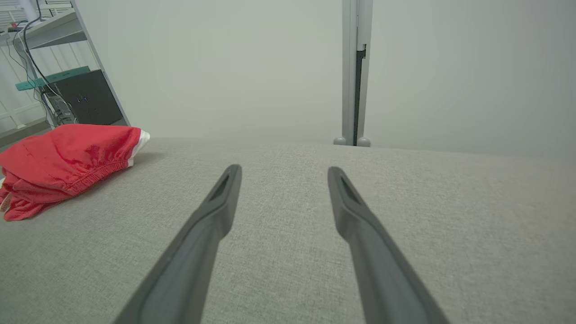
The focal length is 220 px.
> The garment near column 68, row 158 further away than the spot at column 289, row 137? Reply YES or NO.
NO
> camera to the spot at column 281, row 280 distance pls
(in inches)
~7.4 inches
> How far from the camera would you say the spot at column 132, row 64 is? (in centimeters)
~84.2 centimeters
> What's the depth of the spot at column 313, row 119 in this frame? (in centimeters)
~69.0 centimeters
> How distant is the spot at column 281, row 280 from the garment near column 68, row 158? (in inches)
~14.6 inches
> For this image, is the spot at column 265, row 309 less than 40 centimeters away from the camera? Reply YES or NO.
YES
